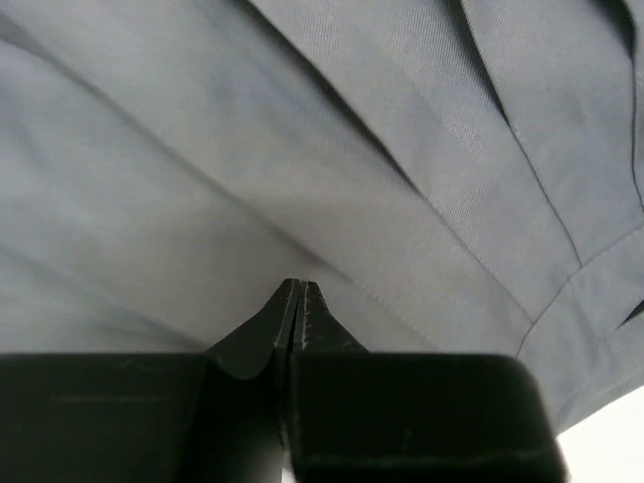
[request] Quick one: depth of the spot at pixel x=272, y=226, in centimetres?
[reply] I'd estimate 15.0 cm.
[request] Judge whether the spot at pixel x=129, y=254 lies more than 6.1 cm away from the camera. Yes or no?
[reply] Yes
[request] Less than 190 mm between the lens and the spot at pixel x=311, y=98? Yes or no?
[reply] Yes
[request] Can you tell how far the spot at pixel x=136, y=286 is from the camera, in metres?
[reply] It's about 0.151 m away.
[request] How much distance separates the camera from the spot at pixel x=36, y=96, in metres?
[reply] Depth: 0.133 m.
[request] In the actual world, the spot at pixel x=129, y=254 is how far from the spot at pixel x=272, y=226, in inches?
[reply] roughly 2.2 in
